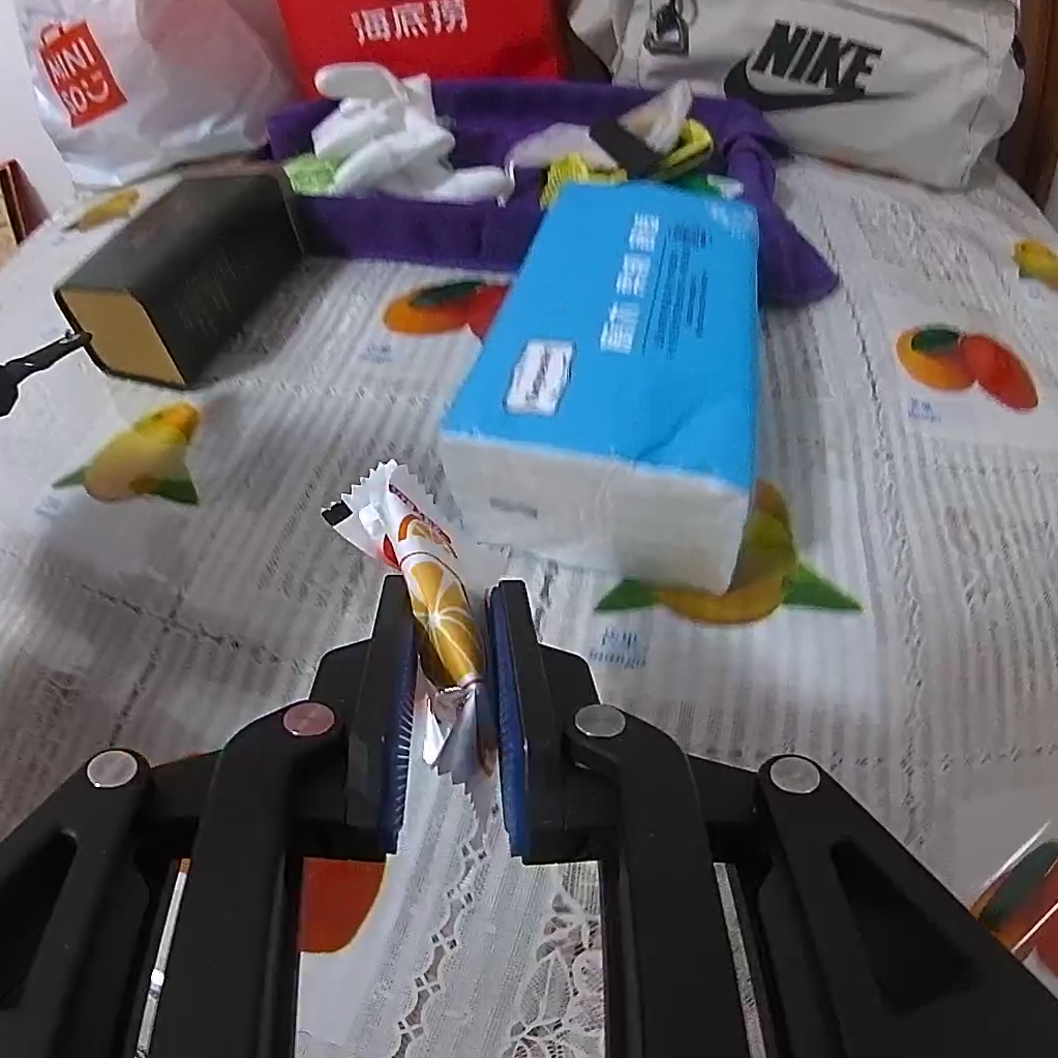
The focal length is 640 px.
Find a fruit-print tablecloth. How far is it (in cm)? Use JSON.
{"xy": [959, 560], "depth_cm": 17.1}
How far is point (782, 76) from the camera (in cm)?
34.3
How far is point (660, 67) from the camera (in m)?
0.387
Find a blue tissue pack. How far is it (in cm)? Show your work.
Location: (628, 363)
Opposite edges: (476, 357), (760, 397)
Size in pixels = sqrt((760 - 476)^2 + (397 - 357)^2) = 287 px
Physical size: about 8.5 cm
Depth = focal length * physical size / size in pixels = 640 * 8.5 / 287 = 19.0 cm
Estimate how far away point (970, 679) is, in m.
0.142
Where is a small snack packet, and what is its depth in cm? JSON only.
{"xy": [436, 611], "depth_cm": 10.8}
